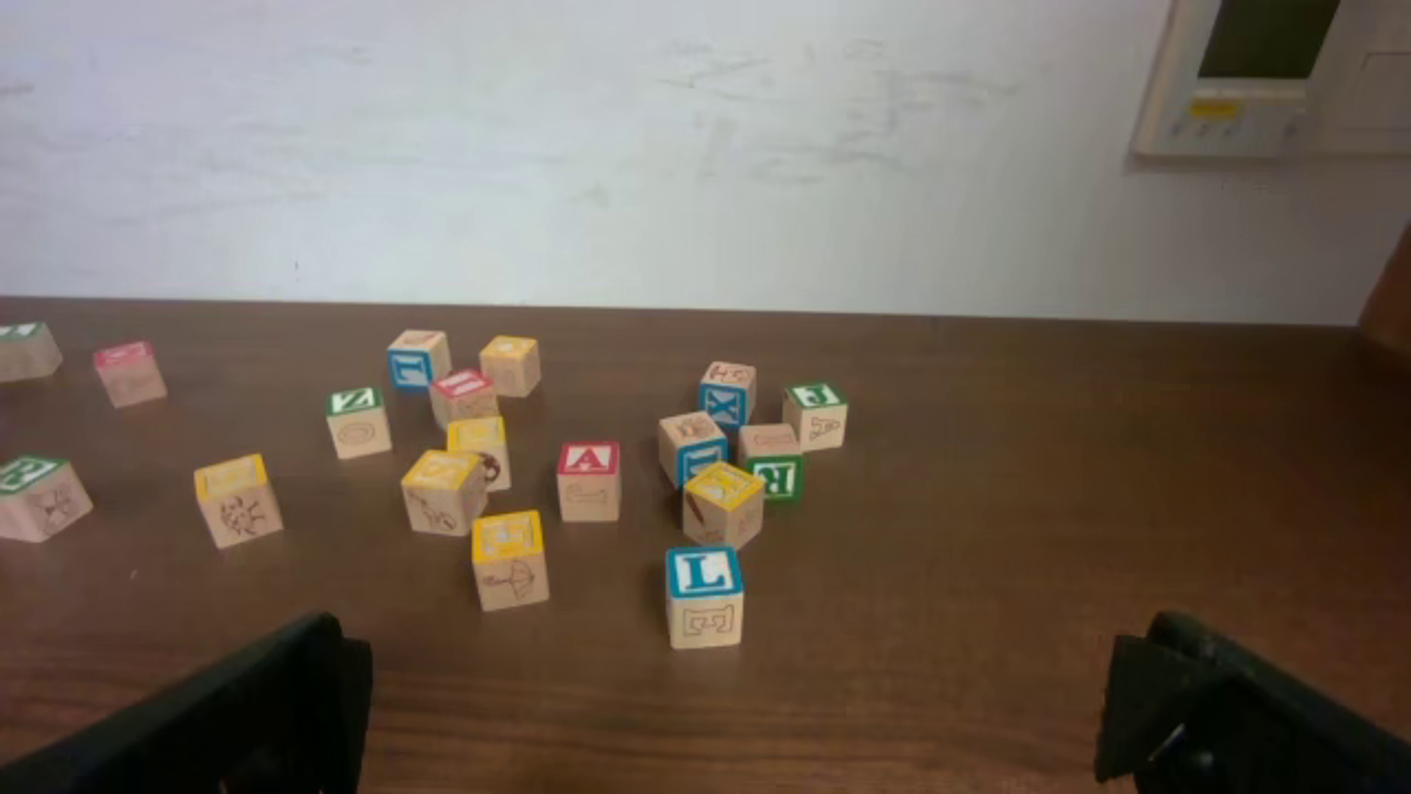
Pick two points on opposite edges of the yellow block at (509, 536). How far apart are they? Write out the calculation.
Physical size ≈ 3.1 cm
Edges: (472, 542), (541, 531)
Apparent size = sqrt((541 - 472)^2 + (542 - 531)^2) = 70 px
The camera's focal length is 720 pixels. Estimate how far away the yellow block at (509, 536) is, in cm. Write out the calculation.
Distance from the camera = focal length * physical size / apparent size = 720 * 3.1 / 70 = 31.9 cm
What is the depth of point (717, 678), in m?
0.293
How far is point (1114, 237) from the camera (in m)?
0.601
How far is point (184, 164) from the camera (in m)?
0.584
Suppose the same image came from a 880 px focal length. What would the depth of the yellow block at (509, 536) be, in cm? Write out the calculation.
Distance from the camera = focal length * physical size / apparent size = 880 * 3.1 / 70 = 39.0 cm
